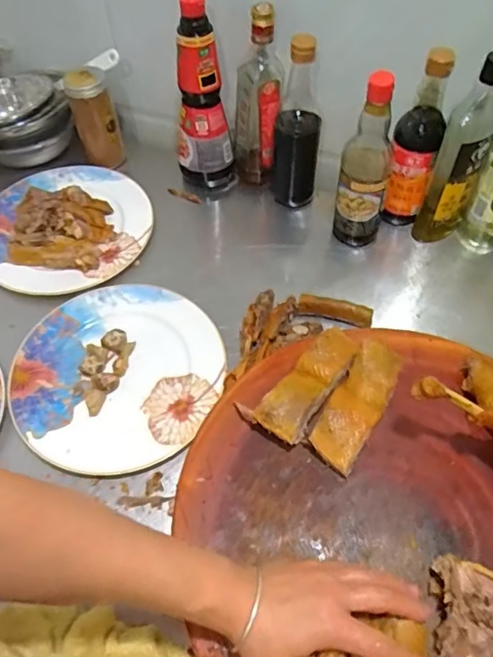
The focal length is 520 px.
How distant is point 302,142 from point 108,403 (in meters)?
0.43

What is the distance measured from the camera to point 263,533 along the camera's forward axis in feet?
1.51

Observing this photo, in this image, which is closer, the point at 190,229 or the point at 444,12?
the point at 444,12

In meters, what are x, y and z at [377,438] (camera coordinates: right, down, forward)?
(0.128, 0.107, 0.506)

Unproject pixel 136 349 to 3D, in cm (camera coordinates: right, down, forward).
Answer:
(-13.9, 2.6, 65.6)

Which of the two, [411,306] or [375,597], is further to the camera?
[411,306]

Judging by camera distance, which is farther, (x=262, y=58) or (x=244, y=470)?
(x=262, y=58)

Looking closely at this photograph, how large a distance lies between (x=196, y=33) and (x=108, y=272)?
0.33 meters

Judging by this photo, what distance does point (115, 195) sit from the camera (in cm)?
81.3

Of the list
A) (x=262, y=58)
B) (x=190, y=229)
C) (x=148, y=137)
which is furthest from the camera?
(x=148, y=137)

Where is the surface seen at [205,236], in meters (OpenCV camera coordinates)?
(-0.063, -0.140, 0.789)

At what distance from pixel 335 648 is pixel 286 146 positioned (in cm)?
59.3

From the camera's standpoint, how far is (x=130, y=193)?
81.5 cm

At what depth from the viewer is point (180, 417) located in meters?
0.59

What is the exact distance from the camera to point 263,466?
496mm

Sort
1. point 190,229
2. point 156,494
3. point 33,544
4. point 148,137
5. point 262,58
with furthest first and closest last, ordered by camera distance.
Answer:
point 148,137
point 190,229
point 262,58
point 156,494
point 33,544

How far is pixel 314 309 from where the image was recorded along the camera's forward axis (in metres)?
0.67

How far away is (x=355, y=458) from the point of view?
19.41 inches

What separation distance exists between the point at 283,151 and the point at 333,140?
0.09 m

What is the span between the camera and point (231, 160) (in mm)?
803

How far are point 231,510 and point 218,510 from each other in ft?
0.04

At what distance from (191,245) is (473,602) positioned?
0.57 meters

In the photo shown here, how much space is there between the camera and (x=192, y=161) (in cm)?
79.5
